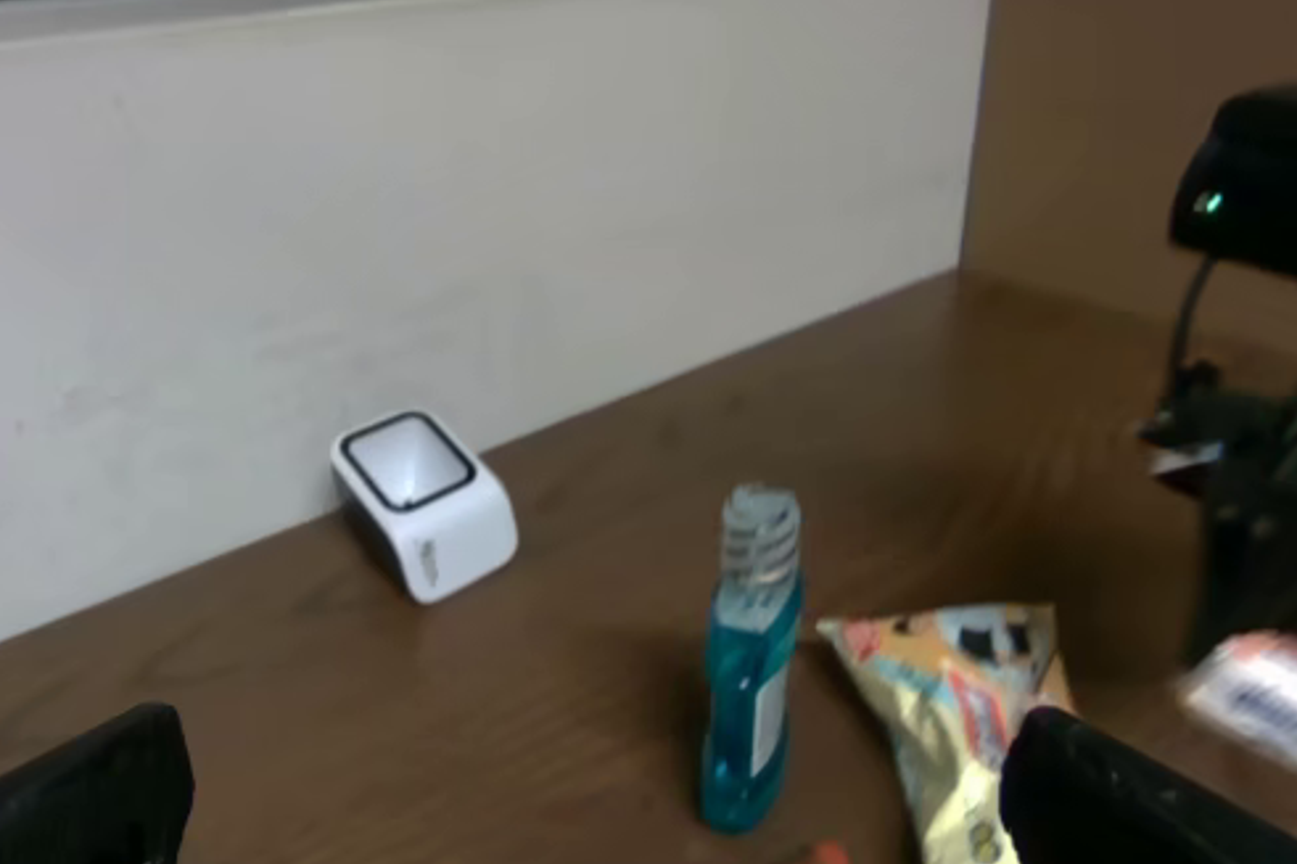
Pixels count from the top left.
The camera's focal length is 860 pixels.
The teal mouthwash bottle measures 36 millimeters across.
The straight-line distance between the yellow snack bag at pixel (x=957, y=669) and the teal mouthwash bottle at pixel (x=756, y=595) is 145 millimeters.
